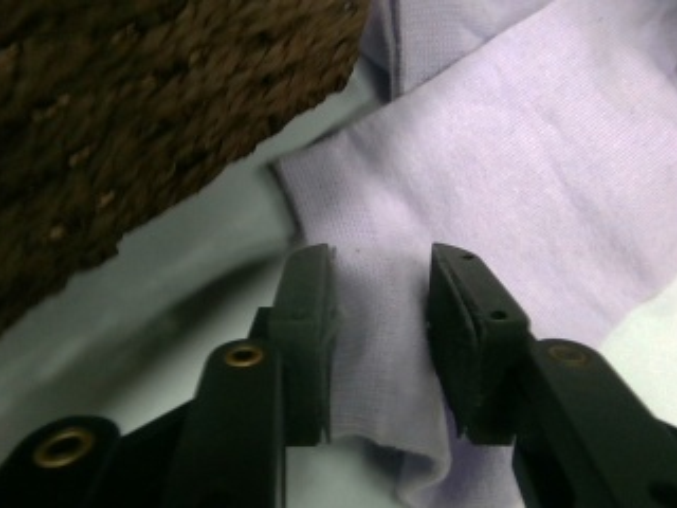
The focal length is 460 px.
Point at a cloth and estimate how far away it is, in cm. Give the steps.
Pixel: (553, 159)
Edges: (382, 110), (627, 312)
Size in pixels = sqrt((627 - 382)**2 + (312 - 110)**2) = 318 px
Real size ~ 7.6 cm
Distance = focal length * real size / size in pixels = 460 * 7.6 / 318 = 11.0 cm
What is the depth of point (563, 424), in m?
0.057
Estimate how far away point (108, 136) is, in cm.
8.0
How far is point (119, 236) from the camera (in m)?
0.100
